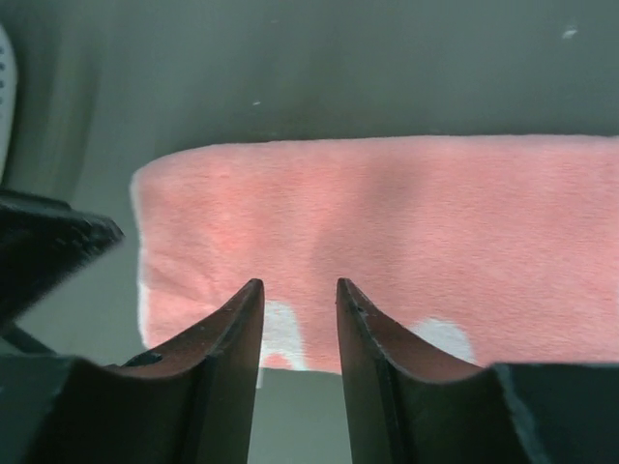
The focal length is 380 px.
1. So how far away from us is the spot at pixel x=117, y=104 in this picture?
I'd estimate 9.8 inches.
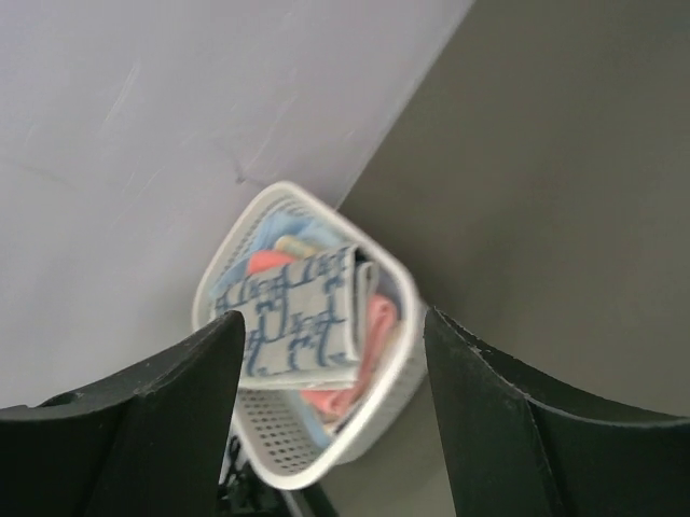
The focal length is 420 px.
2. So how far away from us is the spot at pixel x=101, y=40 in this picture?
I'd estimate 17.2 inches.
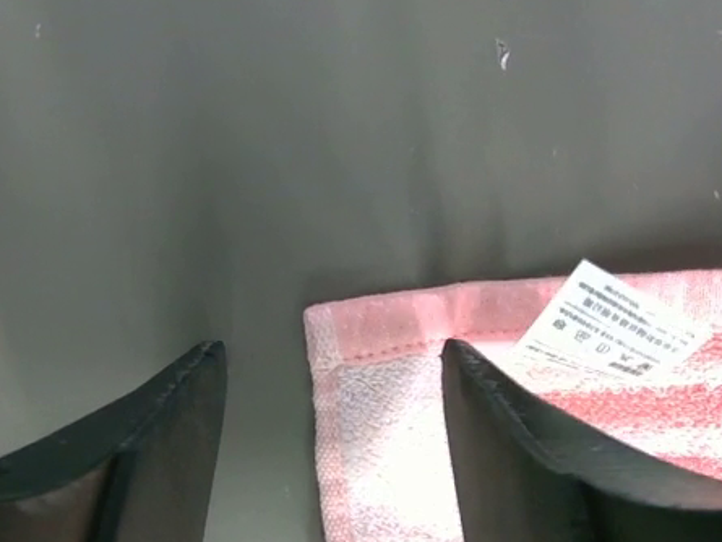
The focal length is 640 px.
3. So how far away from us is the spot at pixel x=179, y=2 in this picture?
I'd estimate 5.2 inches.
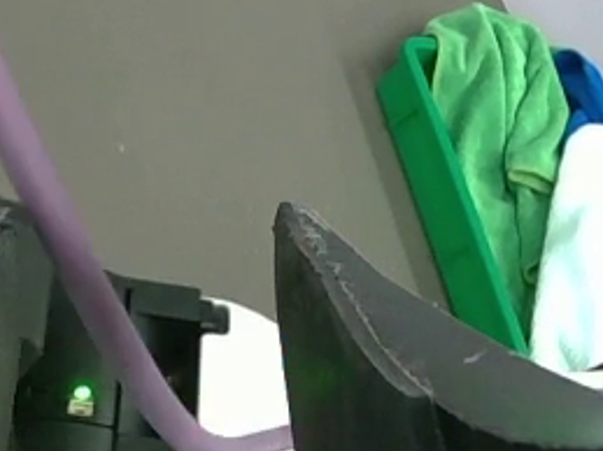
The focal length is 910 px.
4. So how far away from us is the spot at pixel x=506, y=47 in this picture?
I'd estimate 33.1 inches.
